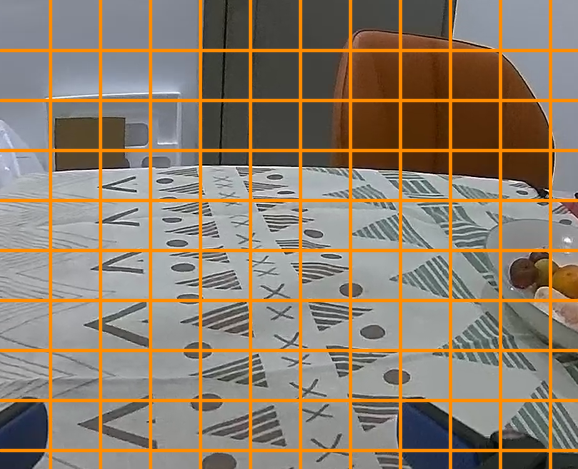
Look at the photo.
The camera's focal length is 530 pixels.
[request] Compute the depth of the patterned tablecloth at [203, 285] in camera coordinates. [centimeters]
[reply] Its depth is about 39.9cm.
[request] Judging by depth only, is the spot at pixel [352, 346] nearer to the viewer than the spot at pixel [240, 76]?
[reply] yes
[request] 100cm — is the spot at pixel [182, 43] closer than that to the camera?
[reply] no
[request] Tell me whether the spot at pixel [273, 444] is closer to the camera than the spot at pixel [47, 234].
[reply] yes
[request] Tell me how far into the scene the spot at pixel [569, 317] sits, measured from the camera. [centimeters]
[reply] About 37.1cm from the camera.
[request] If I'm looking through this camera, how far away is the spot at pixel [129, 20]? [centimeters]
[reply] The camera is 158.3cm from the spot at pixel [129, 20].
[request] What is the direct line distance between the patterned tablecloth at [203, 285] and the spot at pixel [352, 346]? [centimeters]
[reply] Estimated: 12.2cm.
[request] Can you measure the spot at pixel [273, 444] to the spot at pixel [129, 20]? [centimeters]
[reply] My estimate is 161.6cm.
